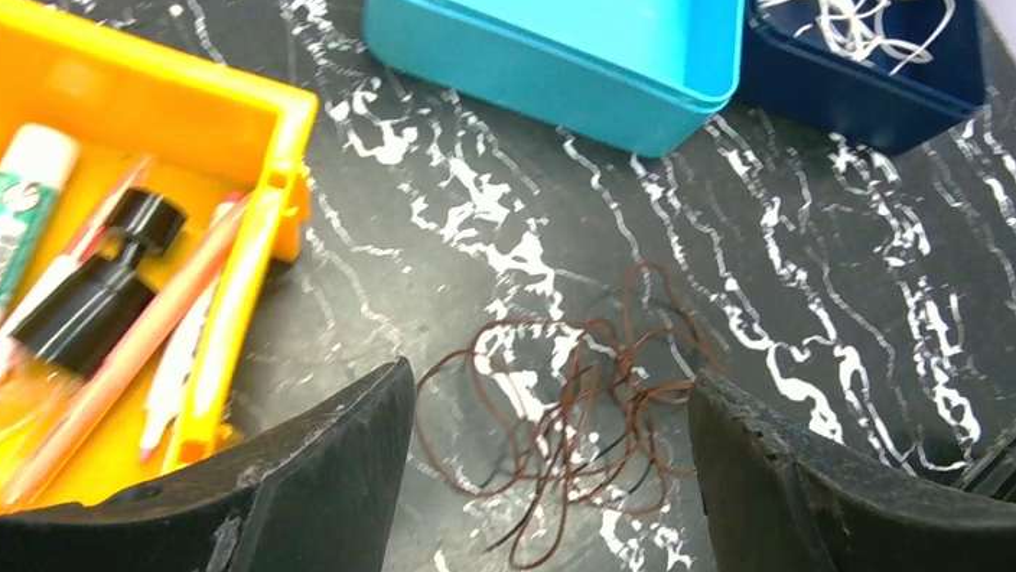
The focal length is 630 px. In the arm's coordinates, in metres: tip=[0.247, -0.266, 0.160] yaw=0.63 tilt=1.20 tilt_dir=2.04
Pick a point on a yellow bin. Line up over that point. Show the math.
Yellow bin: pixel (59, 72)
Going straight down, the gripper lands at: (428, 427)
Gap right in the image ≈ -0.141 m
Gap up in the image ≈ 0.105 m
Image right, in the arm's axes = (cos(yaw), sin(yaw)) = (cos(0.63), sin(0.63)) = (0.808, 0.589)
Image up, in the arm's axes = (-sin(yaw), cos(yaw)) = (-0.589, 0.808)
Move = gap right × image right + gap up × image up = -0.141 × (0.808, 0.589) + 0.105 × (-0.589, 0.808) = (-0.176, 0.002) m
Goal = tip + move = (0.247, -0.266) + (-0.176, 0.002) = (0.071, -0.264) m
Length of the move = √((-0.176)² + 0.002²) = 0.176 m
Lined up before the move (within 0.02 m)? 0.176 ≥ 0.02, so no
